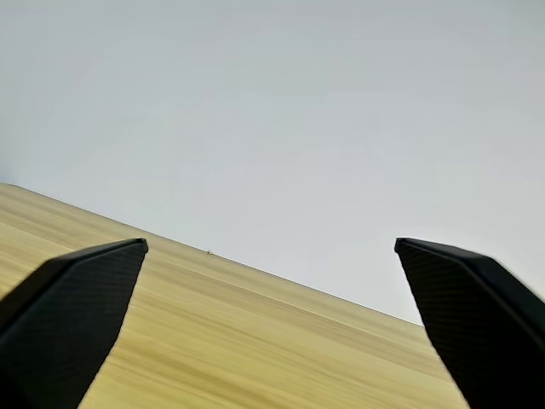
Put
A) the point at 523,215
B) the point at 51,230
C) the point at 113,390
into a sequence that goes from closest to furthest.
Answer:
the point at 113,390 < the point at 51,230 < the point at 523,215

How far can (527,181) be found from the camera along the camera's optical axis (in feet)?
2.191

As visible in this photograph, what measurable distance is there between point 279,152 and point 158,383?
611mm

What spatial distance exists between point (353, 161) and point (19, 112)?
1.018 meters

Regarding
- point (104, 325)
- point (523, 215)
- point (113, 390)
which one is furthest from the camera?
point (523, 215)

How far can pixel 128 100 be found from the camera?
0.747 m

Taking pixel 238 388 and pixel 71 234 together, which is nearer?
pixel 238 388

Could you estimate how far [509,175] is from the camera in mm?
674

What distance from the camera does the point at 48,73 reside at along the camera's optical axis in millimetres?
758

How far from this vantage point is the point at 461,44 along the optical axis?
661 millimetres

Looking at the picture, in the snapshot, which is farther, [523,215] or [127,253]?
[523,215]

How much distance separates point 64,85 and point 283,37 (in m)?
0.654

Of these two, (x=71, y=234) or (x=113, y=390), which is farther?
(x=71, y=234)

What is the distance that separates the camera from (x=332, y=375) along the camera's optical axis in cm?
33.1

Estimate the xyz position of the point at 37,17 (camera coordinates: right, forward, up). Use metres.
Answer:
(-0.707, 0.743, 0.607)

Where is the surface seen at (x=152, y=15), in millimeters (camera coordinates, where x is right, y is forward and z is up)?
(-338, 715, 568)

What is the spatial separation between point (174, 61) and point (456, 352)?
873mm

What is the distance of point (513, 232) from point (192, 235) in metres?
0.888

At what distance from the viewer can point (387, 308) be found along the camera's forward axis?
745 mm

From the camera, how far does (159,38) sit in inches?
28.32

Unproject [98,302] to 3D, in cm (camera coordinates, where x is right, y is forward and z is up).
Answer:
(-4.6, 6.8, -2.2)

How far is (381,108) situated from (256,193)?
0.407 meters

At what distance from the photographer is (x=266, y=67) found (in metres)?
0.703
